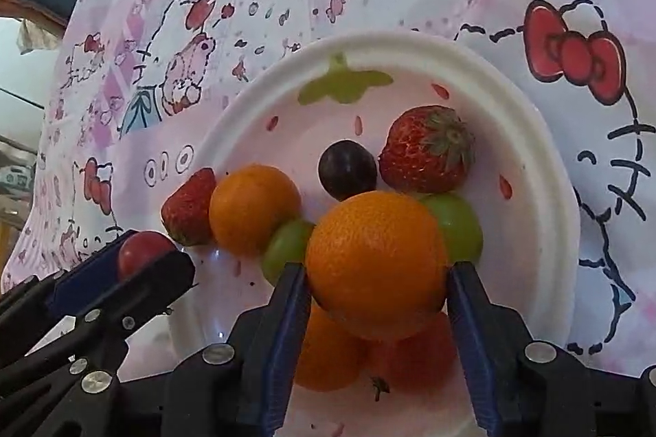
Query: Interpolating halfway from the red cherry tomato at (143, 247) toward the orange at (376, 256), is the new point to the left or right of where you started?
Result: right
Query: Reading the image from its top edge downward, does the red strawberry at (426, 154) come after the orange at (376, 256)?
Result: no
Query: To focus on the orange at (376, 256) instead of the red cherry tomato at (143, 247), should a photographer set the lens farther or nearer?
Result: nearer
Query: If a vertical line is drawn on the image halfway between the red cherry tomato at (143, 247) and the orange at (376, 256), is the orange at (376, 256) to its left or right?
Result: right
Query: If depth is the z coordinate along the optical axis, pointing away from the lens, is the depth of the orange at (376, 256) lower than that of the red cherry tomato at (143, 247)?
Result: yes
